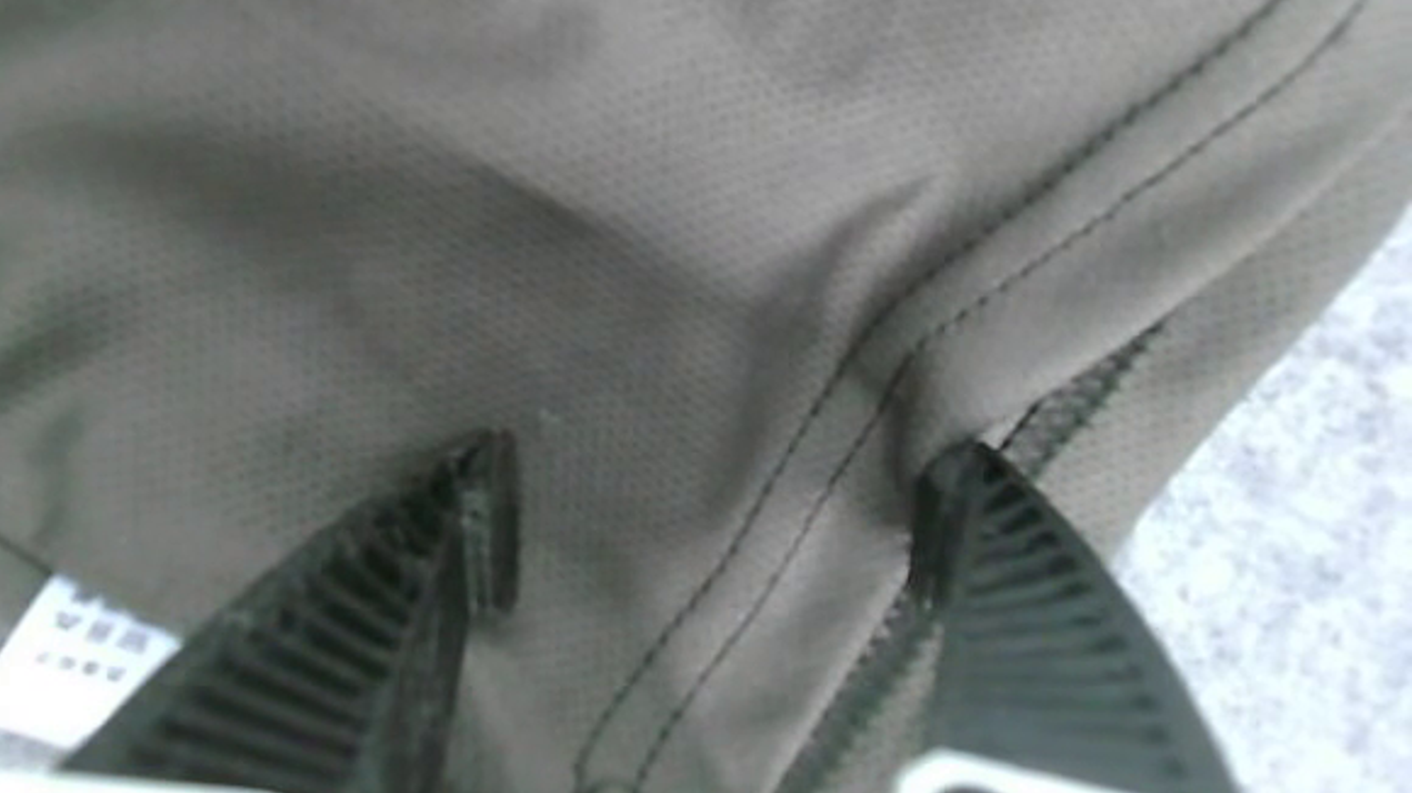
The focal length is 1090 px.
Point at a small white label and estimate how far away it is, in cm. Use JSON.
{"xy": [74, 667], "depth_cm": 12.2}
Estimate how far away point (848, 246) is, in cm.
12.4
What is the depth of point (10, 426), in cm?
12.2
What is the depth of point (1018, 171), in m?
0.12
